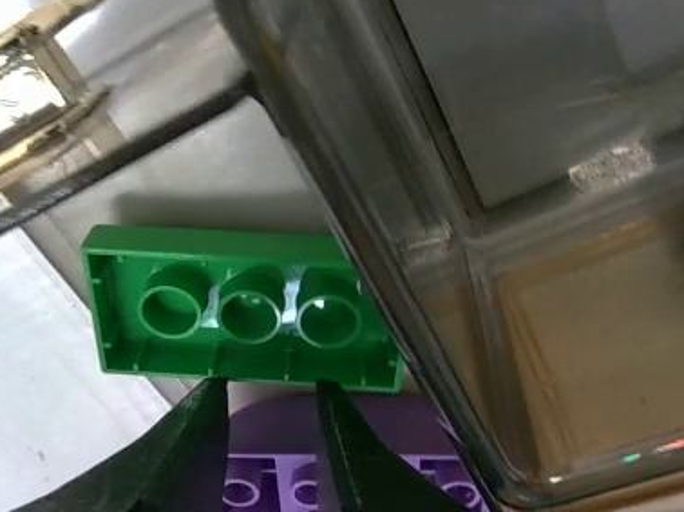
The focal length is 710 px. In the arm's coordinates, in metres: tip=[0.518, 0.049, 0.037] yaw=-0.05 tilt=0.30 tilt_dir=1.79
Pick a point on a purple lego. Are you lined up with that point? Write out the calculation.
Purple lego: at (274, 436)
Going straight down, the gripper lands at: (268, 395)
Offset right in the image ≈ 0.001 m
Offset up in the image ≈ -0.011 m
Image right, in the arm's axes = (cos(yaw), sin(yaw)) = (cos(-0.05), sin(-0.05)) = (0.999, -0.050)
Image up, in the arm's axes = (-sin(yaw), cos(yaw)) = (0.050, 0.999)
Move = offset right × image right + offset up × image up = 0.001 × (0.999, -0.050) + (-0.011) × (0.050, 0.999) = (0.000, -0.011) m
New position = tip + move = (0.518, 0.049) + (0.000, -0.011) = (0.518, 0.038) m
Distance to move = √(0.000² + (-0.011)²) = 0.011 m
Lined up (within 0.02 m)? 0.011 < 0.02, so yes
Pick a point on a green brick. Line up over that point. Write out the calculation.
Green brick: at (190, 301)
Going straight down, the gripper lands at: (268, 395)
Offset right in the image ≈ -0.014 m
Offset up in the image ≈ 0.024 m
Image right, in the arm's axes = (cos(yaw), sin(yaw)) = (cos(-0.05), sin(-0.05)) = (0.999, -0.050)
Image up, in the arm's axes = (-sin(yaw), cos(yaw)) = (0.050, 0.999)
Move = offset right × image right + offset up × image up = -0.014 × (0.999, -0.050) + 0.024 × (0.050, 0.999) = (-0.013, 0.025) m
New position = tip + move = (0.518, 0.049) + (-0.013, 0.025) = (0.505, 0.074) m
Distance to move = √((-0.013)² + 0.025²) = 0.028 m
Already lined up (within 0.02 m)? 0.028 ≥ 0.02, so no
